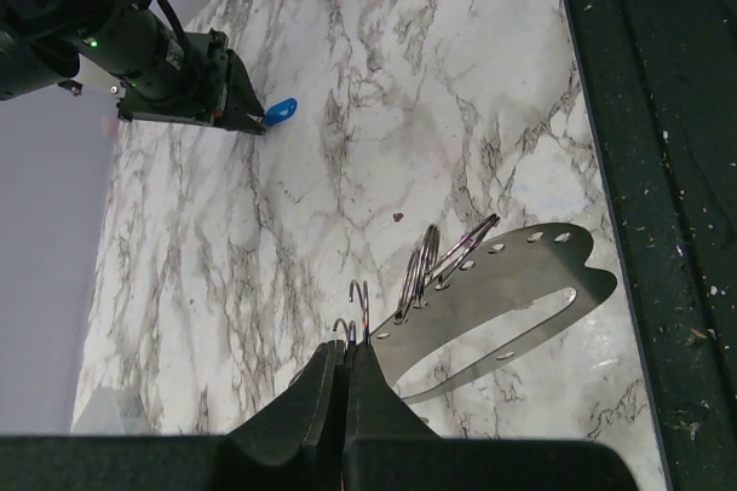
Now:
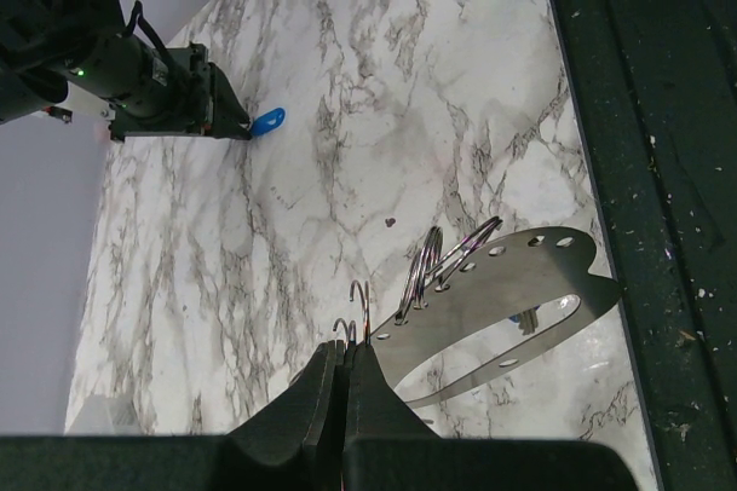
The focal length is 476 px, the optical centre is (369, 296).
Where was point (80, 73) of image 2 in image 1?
moved
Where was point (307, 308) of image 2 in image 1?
[314, 303]
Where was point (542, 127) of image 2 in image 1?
[553, 122]
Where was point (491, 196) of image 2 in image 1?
[500, 191]
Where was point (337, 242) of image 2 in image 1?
[344, 237]
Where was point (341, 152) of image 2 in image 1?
[349, 147]
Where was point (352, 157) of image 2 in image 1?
[360, 152]
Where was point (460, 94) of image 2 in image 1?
[469, 88]
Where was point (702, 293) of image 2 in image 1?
[714, 290]
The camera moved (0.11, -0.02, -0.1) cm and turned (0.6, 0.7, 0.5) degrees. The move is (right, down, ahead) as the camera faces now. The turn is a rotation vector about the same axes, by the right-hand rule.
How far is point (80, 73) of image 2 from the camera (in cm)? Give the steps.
Match in image 1: it moved, so can't triangulate
Depth by eye ≈ 32.6 cm
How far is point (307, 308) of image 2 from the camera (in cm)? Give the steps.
Match in image 1: (314, 303)
Lens distortion: small
Without the rotation = (314, 303) rotated by (-0.6, -0.7, -0.5) degrees = (308, 309)
Disparity in x = 308 - 307 = 1 px, too small to triangulate
Depth by eye ≈ 39.0 cm
